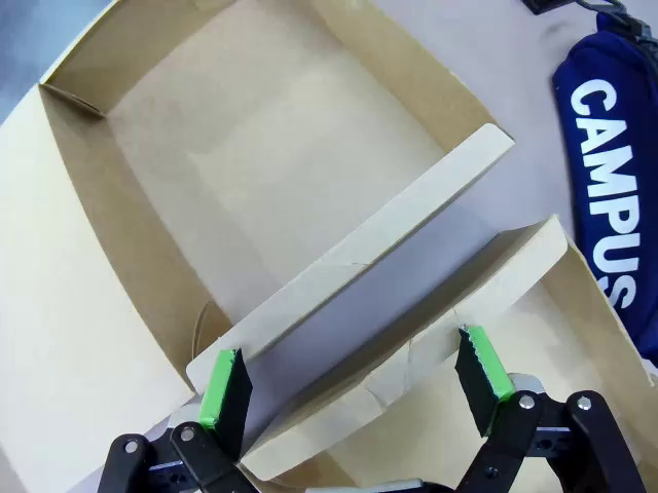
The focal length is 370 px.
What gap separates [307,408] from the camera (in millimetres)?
167

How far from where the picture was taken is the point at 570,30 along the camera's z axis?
0.23 meters

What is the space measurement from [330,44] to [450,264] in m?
0.18

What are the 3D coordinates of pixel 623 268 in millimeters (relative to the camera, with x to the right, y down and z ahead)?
(196, 11, 193)

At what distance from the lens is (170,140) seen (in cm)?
26.3

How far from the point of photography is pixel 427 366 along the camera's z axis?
5.61 inches

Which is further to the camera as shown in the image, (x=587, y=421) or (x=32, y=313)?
(x=32, y=313)

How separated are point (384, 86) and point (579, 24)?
202 millimetres

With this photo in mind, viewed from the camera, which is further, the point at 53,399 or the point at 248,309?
the point at 248,309

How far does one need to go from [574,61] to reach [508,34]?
0.190 ft

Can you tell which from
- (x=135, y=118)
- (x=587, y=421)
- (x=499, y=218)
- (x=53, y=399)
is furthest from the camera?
(x=135, y=118)

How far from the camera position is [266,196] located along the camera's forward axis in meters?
0.25

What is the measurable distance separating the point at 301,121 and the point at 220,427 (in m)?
0.21

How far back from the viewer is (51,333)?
0.552 ft

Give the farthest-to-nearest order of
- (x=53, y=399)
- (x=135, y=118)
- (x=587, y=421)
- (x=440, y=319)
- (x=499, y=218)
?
(x=135, y=118)
(x=499, y=218)
(x=53, y=399)
(x=440, y=319)
(x=587, y=421)

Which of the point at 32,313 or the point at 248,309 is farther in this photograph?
the point at 248,309

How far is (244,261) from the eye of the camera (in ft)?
0.82

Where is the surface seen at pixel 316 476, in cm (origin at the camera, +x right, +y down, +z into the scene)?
(-0.8, 14.1, 20.5)

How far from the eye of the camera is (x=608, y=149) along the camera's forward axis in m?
0.20

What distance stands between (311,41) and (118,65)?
154mm

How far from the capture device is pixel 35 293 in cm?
17.1

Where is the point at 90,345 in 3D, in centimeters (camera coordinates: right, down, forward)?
(-12.7, 5.0, 16.7)

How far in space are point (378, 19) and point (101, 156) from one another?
210 millimetres
